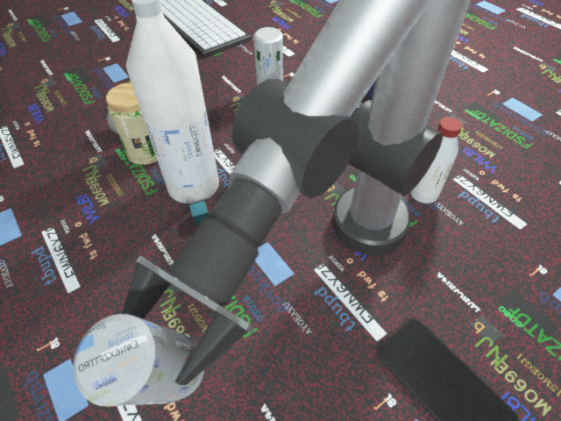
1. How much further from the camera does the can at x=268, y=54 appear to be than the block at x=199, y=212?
0.121 metres.
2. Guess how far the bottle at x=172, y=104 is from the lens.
0.534 metres.
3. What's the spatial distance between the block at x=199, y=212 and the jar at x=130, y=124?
0.183 metres.
